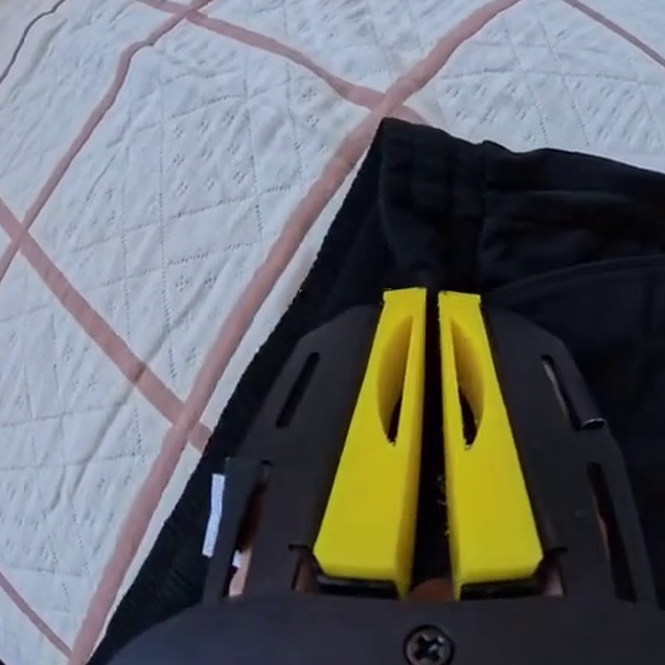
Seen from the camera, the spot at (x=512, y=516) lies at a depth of 6 cm.
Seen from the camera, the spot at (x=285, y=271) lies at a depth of 19 cm.
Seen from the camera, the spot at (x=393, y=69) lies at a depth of 20 cm.
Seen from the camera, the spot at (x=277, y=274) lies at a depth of 19 cm.
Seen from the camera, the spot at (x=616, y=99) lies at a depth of 18 cm.
